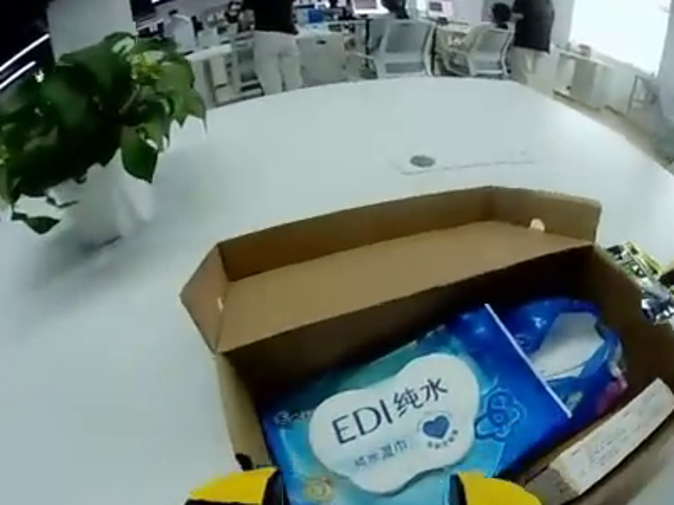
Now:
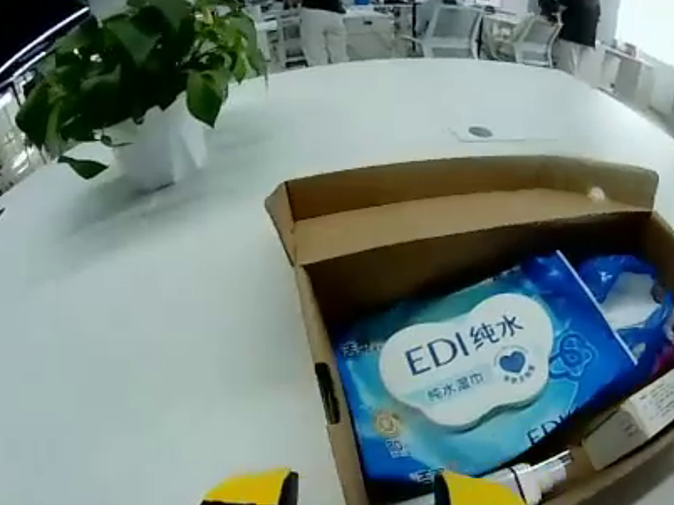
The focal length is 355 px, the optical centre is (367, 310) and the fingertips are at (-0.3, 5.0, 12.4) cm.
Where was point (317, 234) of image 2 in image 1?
[249, 301]
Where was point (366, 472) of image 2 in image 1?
out of view
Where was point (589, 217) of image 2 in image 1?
[520, 264]
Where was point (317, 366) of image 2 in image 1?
[238, 456]
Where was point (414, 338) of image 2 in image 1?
[340, 406]
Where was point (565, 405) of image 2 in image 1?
[490, 467]
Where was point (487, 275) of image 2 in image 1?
[411, 338]
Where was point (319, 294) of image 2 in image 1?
[244, 373]
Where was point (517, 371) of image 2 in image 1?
[441, 436]
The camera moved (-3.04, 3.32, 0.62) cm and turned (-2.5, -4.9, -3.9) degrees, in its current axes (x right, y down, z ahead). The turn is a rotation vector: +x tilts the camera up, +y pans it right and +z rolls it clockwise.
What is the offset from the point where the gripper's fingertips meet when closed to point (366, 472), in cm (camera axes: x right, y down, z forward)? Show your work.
Same point in image 1: out of view, so can't triangulate
Estimated depth ≈ 16.9 cm
Right of the camera ≈ -0.1 cm
Down from the camera ≈ 8.3 cm
Offset = (right, down, depth) − fingertips = (-0.1, 8.3, 16.9) − (-0.3, 5.0, 12.4) = (0.2, 3.3, 4.5) cm
Between the fingers? no
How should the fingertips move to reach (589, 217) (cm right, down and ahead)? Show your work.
Same point in image 1: (520, 264)
Lens distortion: too large to triangulate
Estimated depth ≈ 21.2 cm
Right of the camera ≈ 15.9 cm
Down from the camera ≈ -6.7 cm
Offset = (right, down, depth) − fingertips = (15.9, -6.7, 21.2) − (-0.3, 5.0, 12.4) = (16.2, -11.7, 8.8) cm
Between the fingers? no
